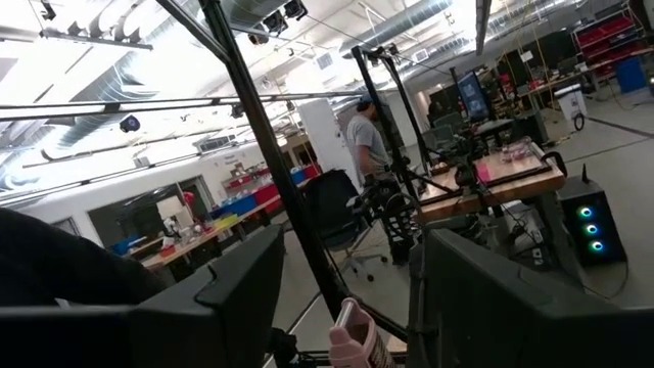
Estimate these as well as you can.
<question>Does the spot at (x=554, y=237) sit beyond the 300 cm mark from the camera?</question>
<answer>No.</answer>
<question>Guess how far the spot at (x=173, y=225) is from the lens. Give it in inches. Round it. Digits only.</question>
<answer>140</answer>
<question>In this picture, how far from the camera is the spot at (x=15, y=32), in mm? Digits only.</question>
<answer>2157</answer>
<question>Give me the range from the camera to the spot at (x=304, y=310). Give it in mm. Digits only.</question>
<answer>3355</answer>
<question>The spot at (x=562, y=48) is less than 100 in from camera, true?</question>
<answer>No.</answer>
